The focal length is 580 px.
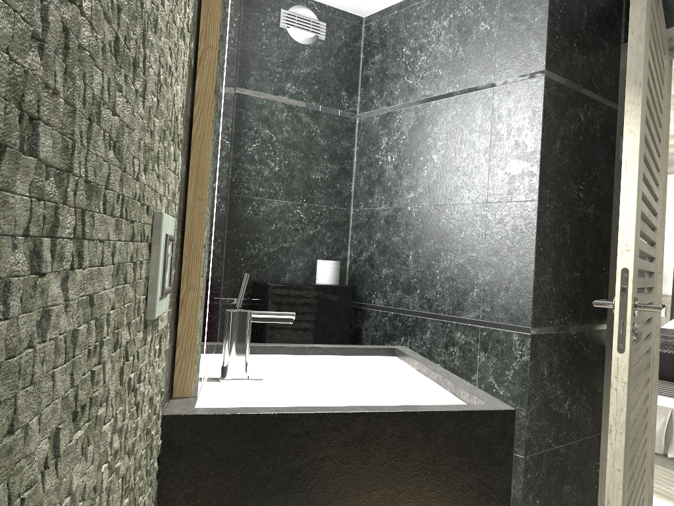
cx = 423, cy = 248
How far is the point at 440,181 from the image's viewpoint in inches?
115

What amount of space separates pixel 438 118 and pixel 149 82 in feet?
8.03

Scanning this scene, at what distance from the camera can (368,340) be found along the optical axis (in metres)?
3.27

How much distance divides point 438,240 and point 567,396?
973mm

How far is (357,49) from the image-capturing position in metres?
3.47

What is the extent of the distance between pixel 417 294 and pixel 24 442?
2.69m

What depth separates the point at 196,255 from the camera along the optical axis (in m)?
1.03

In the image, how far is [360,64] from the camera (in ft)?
11.4

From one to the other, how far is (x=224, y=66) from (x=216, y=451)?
2.37ft

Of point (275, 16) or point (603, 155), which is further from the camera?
point (275, 16)

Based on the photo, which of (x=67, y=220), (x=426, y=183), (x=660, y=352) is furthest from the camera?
(x=660, y=352)

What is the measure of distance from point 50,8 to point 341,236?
313cm

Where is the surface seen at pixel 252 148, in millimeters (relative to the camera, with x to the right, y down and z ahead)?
(-923, -541, 3110)

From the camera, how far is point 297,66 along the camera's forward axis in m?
3.25

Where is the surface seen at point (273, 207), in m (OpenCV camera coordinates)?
(-0.83, -0.23, 3.18)

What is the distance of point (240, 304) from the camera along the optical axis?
132cm

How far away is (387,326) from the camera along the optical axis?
3.15 meters

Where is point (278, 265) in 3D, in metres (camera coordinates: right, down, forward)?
(-0.81, 0.10, 3.20)

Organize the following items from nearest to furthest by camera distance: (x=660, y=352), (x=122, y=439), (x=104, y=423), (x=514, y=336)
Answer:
(x=104, y=423) < (x=122, y=439) < (x=514, y=336) < (x=660, y=352)

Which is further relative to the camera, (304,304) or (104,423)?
(304,304)

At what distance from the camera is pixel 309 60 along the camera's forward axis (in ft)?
10.8

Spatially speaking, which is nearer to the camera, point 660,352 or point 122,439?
point 122,439

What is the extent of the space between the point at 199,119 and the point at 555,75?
1.89 meters
